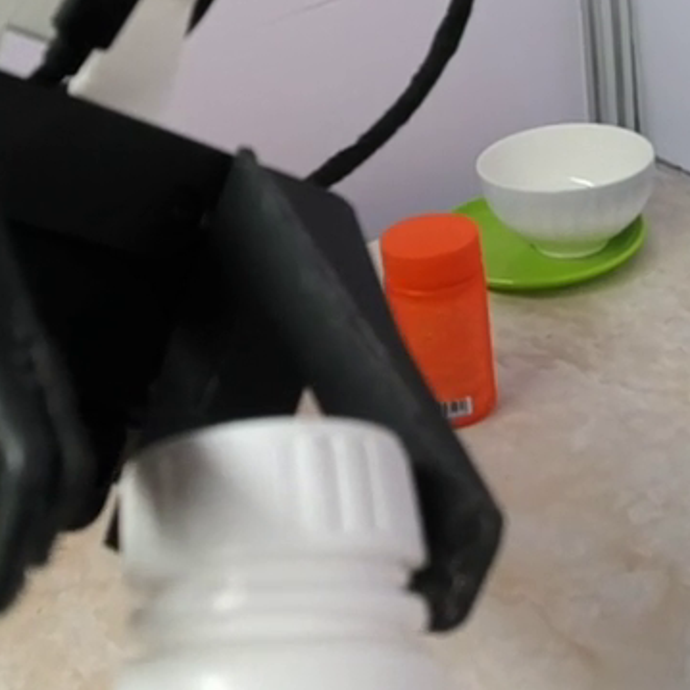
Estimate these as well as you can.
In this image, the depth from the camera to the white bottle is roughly 3 in.
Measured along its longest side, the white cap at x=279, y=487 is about 1 in.
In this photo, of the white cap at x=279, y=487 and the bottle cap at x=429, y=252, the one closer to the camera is the white cap.
